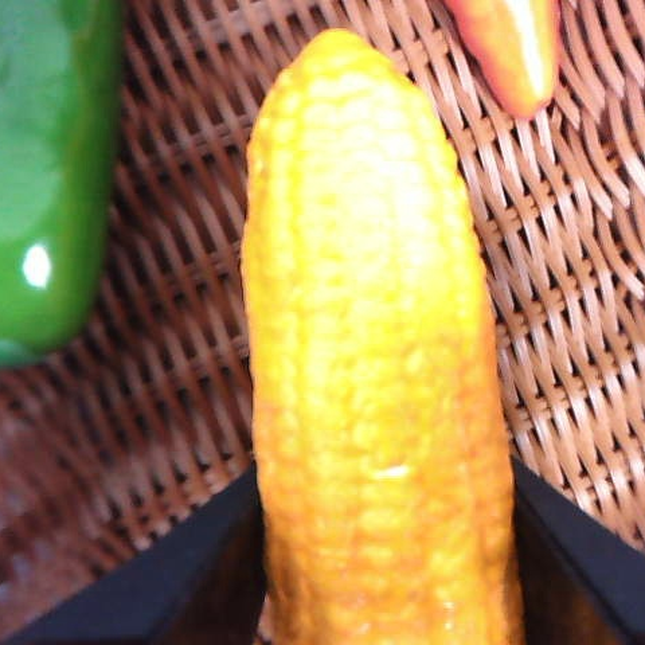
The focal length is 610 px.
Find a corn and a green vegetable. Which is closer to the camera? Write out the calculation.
Corn: at (371, 376), depth ~ 8.5 cm
Green vegetable: at (16, 176), depth ~ 10.6 cm
Comparison: 8.5 < 10.6
Answer: corn
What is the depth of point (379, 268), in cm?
8.7
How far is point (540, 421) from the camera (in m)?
0.15
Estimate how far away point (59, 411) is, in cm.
14.2
